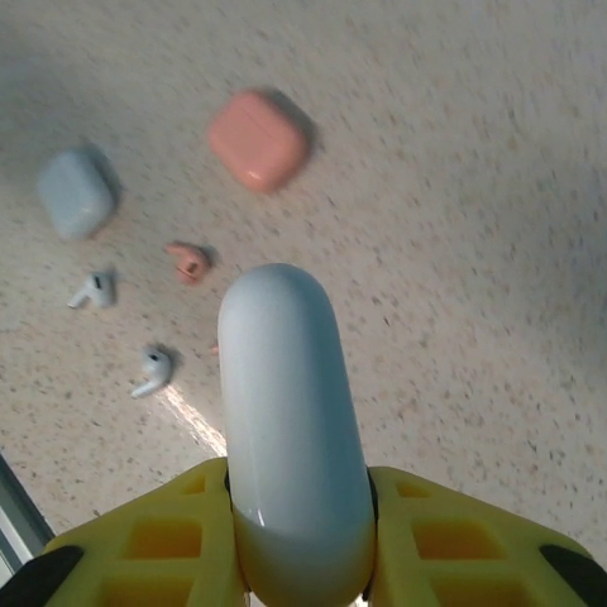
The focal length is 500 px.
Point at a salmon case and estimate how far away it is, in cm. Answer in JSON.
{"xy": [259, 138], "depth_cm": 26.7}
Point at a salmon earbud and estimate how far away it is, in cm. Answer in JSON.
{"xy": [189, 261], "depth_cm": 27.7}
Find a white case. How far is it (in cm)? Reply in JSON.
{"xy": [287, 405], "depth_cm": 7.7}
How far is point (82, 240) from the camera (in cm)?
32.5
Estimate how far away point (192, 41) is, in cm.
32.2
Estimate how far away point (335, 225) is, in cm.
26.5
